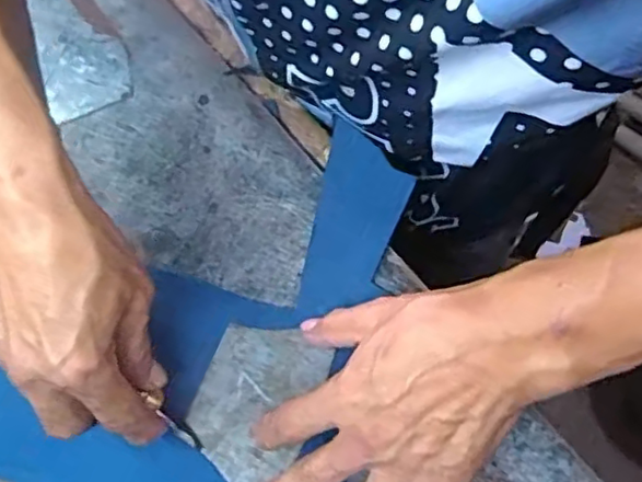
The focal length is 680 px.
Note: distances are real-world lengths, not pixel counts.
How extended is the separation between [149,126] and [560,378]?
11.77 inches

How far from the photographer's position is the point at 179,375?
396 millimetres

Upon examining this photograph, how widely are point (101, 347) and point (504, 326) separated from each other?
7.08 inches

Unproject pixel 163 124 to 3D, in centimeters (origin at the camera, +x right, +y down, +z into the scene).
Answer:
(-10.6, -7.9, 45.0)

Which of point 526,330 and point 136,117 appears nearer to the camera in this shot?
point 526,330

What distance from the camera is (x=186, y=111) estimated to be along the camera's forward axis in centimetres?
45.1

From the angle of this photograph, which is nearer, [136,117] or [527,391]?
[527,391]

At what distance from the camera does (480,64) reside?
31.3 cm

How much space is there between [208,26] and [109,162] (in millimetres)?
127

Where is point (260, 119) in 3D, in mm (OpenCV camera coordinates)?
(-41, -80, 447)

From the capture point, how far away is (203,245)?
0.426 metres

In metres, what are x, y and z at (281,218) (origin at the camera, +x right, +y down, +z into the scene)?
(-0.026, -0.015, 0.430)

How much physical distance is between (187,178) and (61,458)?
0.617 ft

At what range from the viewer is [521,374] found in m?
0.296

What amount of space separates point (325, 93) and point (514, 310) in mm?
184

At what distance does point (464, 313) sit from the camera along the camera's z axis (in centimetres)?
30.7

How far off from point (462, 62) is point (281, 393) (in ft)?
0.674

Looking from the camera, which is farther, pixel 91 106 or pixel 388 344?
pixel 91 106

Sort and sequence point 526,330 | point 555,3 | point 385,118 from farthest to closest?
point 385,118 → point 526,330 → point 555,3

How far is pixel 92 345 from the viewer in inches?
11.91

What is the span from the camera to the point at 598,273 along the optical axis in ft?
0.931

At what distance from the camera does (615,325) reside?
0.283 m

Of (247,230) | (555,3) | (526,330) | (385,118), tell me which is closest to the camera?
(555,3)
